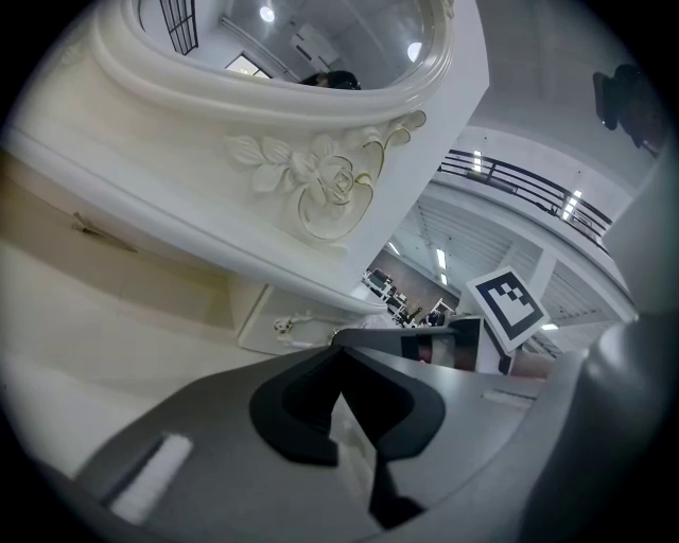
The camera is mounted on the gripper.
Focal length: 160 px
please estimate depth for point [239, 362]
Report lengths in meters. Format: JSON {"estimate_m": 0.112}
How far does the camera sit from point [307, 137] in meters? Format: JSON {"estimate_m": 0.157}
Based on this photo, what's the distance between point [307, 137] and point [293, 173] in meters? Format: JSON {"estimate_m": 0.048}
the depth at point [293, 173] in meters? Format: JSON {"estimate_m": 0.173}
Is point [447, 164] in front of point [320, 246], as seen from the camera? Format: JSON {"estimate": false}
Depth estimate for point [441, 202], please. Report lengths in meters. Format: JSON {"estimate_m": 2.425}
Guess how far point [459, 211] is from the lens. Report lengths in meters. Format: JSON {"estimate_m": 2.301}
